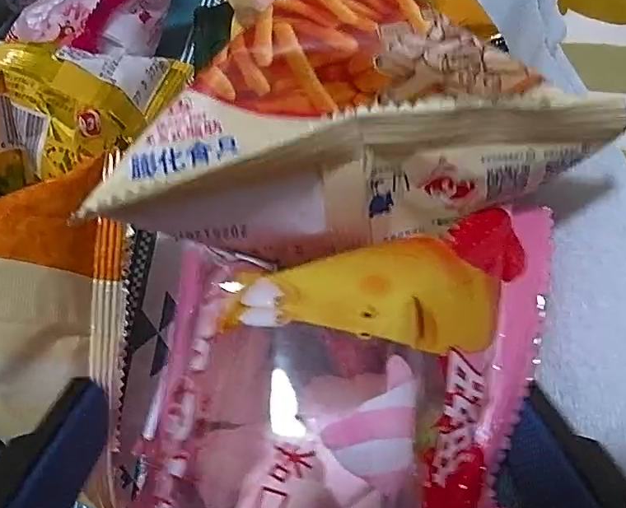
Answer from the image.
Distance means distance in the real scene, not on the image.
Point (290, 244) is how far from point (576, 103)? approximately 6.8 cm
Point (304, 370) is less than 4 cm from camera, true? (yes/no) no
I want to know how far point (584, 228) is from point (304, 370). approximately 7.7 cm
